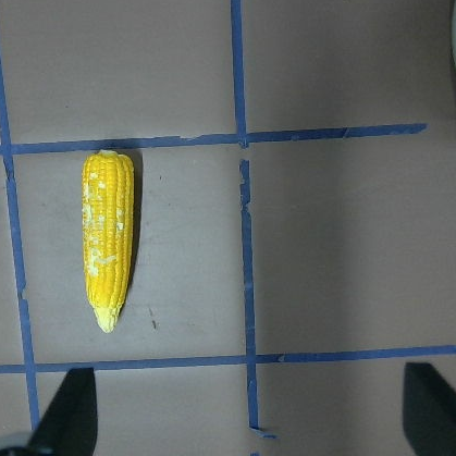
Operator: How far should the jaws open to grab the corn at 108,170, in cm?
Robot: Looks like 4.6 cm.
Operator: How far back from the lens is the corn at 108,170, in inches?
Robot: That's 18.4 in.
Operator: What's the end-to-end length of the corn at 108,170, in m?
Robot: around 0.182 m
